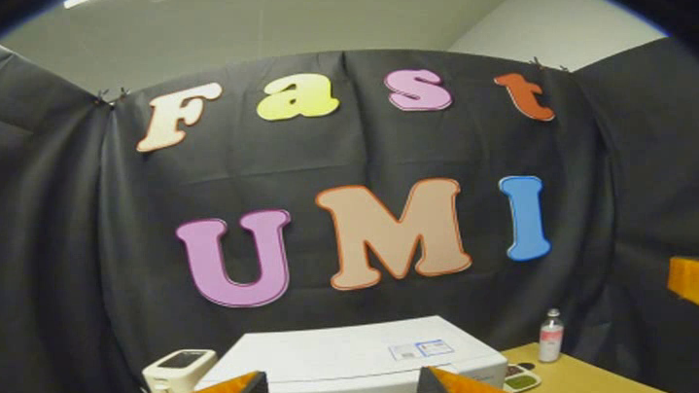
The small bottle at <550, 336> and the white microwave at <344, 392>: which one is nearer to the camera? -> Checking the small bottle at <550, 336> against the white microwave at <344, 392>, the one with less depth is the white microwave.
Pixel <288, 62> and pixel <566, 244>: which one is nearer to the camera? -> Checking pixel <288, 62> against pixel <566, 244>, the one with less depth is pixel <566, 244>.
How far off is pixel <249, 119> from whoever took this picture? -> In camera coordinates, pixel <249, 119> has a depth of 0.769 metres.
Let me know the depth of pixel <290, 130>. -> Along the camera's viewing axis, pixel <290, 130> is 0.770 metres out.
